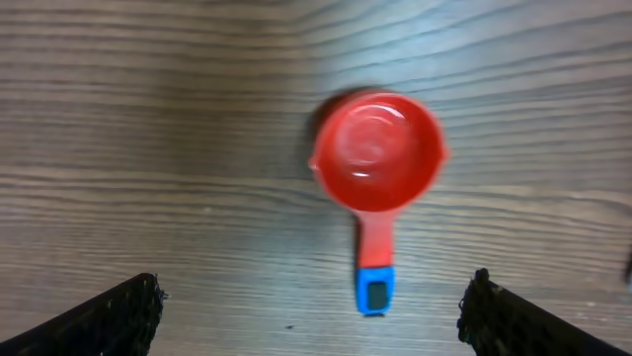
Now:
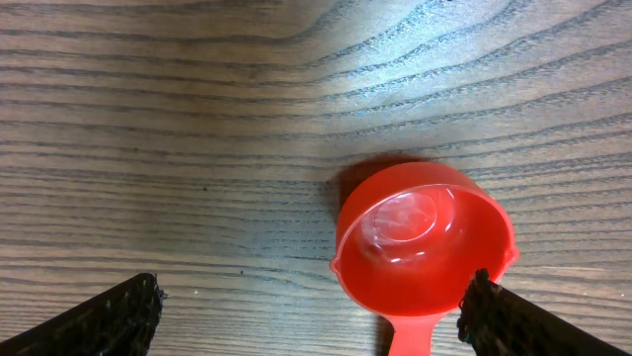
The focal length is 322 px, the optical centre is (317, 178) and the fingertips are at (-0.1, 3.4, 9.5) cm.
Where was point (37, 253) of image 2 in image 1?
[82, 175]
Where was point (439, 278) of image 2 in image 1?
[396, 182]
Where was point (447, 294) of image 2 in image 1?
[403, 192]
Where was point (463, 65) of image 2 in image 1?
[408, 21]
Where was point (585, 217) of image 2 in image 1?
[508, 142]
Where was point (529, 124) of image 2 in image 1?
[460, 66]
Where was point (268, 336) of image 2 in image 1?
[266, 250]
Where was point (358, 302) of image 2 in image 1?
[335, 196]
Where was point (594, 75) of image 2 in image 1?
[509, 26]
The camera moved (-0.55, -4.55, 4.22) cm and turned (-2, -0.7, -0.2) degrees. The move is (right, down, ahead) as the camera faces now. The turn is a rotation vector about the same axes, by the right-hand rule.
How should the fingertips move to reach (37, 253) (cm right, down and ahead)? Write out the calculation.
Same point in image 1: (82, 175)
Lens distortion: small
With the camera's turn undone = (82, 175) rotated by (2, 0.7, 0.2) degrees = (88, 163)
Disparity in y = 163 − 253 = -90 px
Pixels from centre = 163 − 178 = -15 px
Depth = (focal length × move down − pixels from centre × move ahead) ÷ disparity = (322 × (-4.55) − (-15) × 4.22) ÷ (-90) = (-1465.1 − (-63.3)) ÷ (-90) = -1401.8 ÷ (-90) = 15.6 cm
Right of the camera ≈ -13.8 cm
Down from the camera ≈ 3.7 cm
Offset = (right, down, depth) − fingertips = (-13.8, 3.7, 15.6) − (-0.1, 3.4, 9.5) = (-13.7, 0.3, 6.1) cm
Would the fingertips close on that exact spot? no
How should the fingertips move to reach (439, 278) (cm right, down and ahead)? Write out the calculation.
Same point in image 1: (396, 182)
Lens distortion: small
With the camera's turn undone = (396, 182) rotated by (2, 0.7, 0.2) degrees = (400, 171)
Disparity in y = 171 − 278 = -107 px
Pixels from centre = 171 − 178 = -7 px
Depth = (focal length × move down − pixels from centre × move ahead) ÷ disparity = (322 × (-4.55) − (-7) × 4.22) ÷ (-107) = (-1465.1 − (-29.54)) ÷ (-107) = -1435.56 ÷ (-107) = 13.4 cm
Right of the camera = (x − centre x) × depth ÷ focal length = (439 − 317) × 13.4 ÷ 322 = 5.1 cm
Down from the camera = (y − centre y) × depth ÷ focal length = (278 − 178) × 13.4 ÷ 322 = 4.2 cm
Offset = (right, down, depth) − fingertips = (5.1, 4.2, 13.4) − (-0.1, 3.4, 9.5) = (5.2, 0.8, 3.9) cm
Would the fingertips close on that exact spot? no
